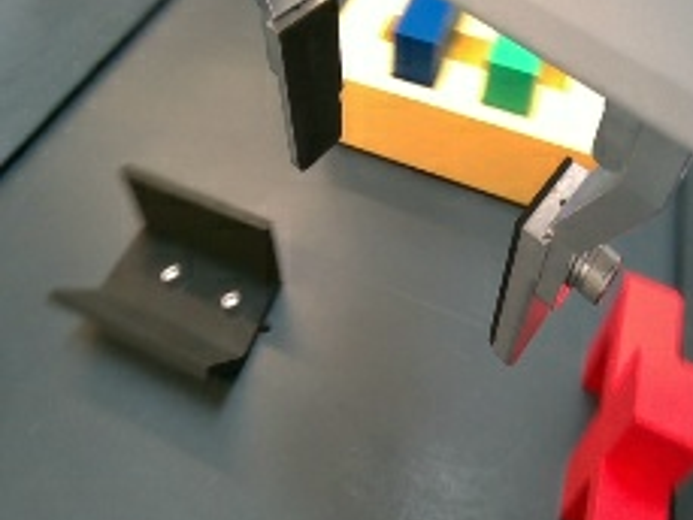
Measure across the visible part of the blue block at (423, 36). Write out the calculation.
True size ≈ 3.5 cm
Edges: (398, 29), (445, 43)
Size in the image = √((445 − 398)² + (43 − 29)²) = 49 px
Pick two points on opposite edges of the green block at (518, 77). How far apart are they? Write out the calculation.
True size ≈ 3.3 cm
Edges: (488, 69), (535, 83)
Size in the image = √((535 − 488)² + (83 − 69)²) = 49 px
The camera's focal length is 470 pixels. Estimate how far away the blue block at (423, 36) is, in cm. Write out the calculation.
Depth = focal length × true size ÷ size in the image = 470 × 3.5 ÷ 49 = 33.6 cm
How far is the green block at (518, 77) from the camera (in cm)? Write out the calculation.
Depth = focal length × true size ÷ size in the image = 470 × 3.3 ÷ 49 = 31.7 cm
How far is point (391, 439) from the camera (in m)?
0.298
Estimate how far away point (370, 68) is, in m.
0.375
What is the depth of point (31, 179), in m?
0.397
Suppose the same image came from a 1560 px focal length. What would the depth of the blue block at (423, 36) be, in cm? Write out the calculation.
Depth = focal length × true size ÷ size in the image = 1560 × 3.5 ÷ 49 = 111.4 cm
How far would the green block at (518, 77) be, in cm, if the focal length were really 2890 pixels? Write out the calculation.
Depth = focal length × true size ÷ size in the image = 2890 × 3.3 ÷ 49 = 194.6 cm
